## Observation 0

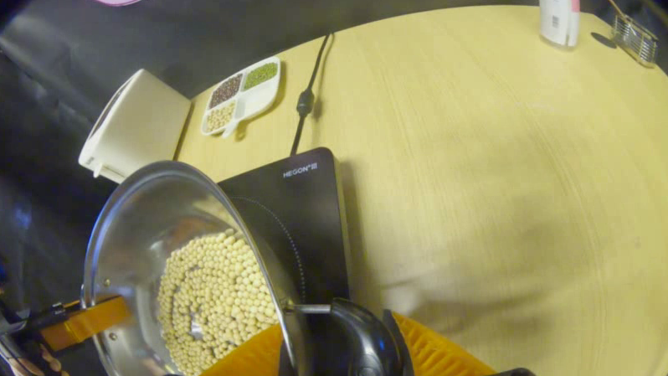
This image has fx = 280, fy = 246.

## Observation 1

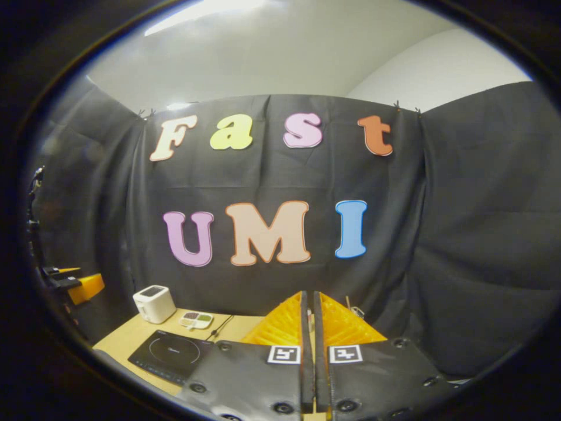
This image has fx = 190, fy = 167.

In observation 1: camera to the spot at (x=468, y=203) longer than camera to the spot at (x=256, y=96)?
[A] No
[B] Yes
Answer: A
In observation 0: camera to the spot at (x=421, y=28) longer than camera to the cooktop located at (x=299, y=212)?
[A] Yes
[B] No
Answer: A
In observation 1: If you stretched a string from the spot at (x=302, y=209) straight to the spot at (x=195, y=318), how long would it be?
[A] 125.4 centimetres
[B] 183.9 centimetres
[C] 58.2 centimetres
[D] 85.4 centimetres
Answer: D
